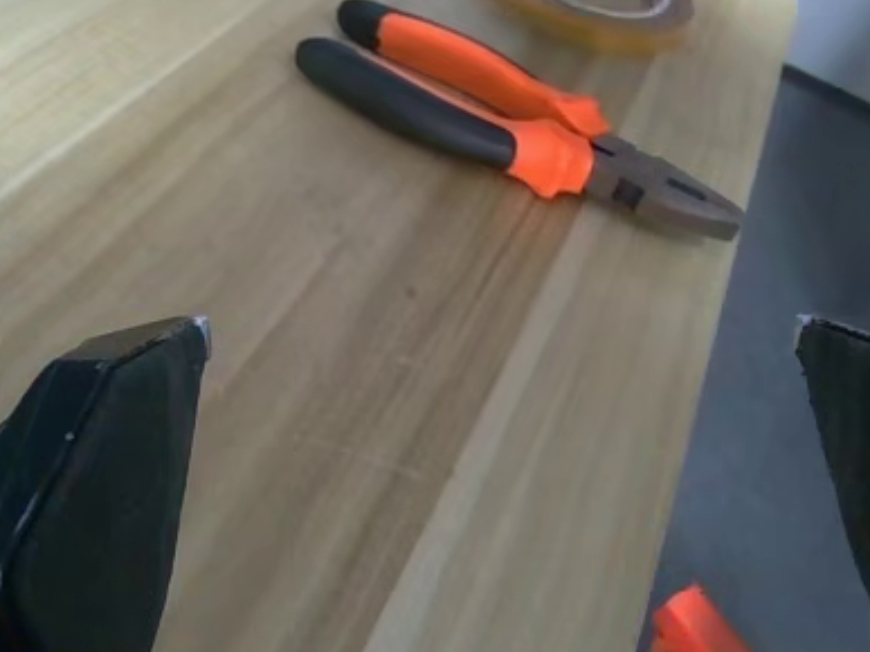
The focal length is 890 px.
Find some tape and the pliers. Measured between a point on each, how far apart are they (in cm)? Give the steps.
Tape: pixel (637, 10), depth ≈ 41.3 cm
Pliers: pixel (502, 120), depth ≈ 30.9 cm
Gap in the image plane ≈ 9.9 cm
Depth gap = 41.3 − 30.9 = 10.4 cm
Total distance = √(gap in the image plane² + depth gap²) = √(9.9² + 10.4²) = 14.4 cm
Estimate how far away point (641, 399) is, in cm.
26.6
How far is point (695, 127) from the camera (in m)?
0.376
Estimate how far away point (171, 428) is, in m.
0.090
